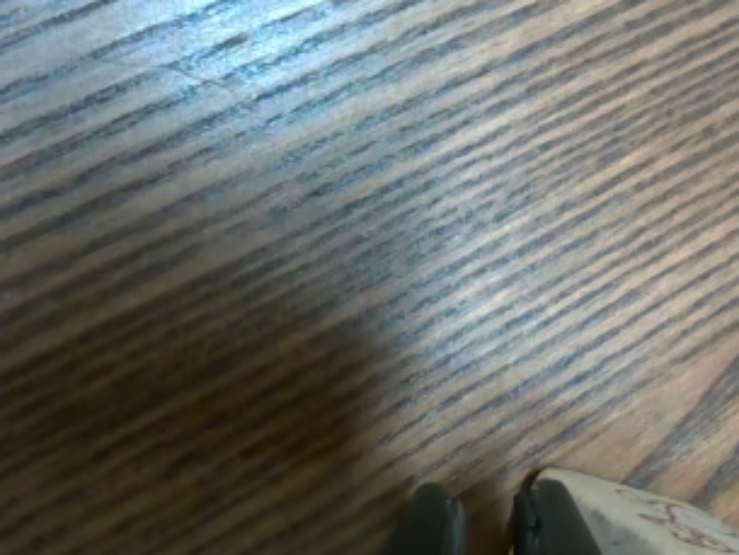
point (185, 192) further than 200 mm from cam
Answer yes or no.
No.
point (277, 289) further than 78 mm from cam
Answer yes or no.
Yes.
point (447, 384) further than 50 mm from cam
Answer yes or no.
Yes.
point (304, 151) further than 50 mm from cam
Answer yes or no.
Yes.
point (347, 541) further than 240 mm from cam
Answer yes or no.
No.
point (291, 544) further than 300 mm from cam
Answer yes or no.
No.
